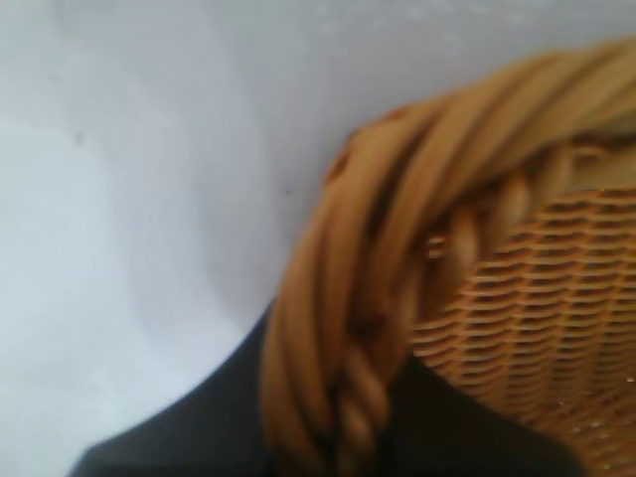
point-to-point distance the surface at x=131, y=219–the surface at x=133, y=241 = 0.7 cm
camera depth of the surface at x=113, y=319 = 15.9 cm
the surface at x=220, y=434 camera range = 6.3 cm
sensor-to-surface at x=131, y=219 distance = 14.7 cm
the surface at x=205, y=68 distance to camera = 13.6 cm
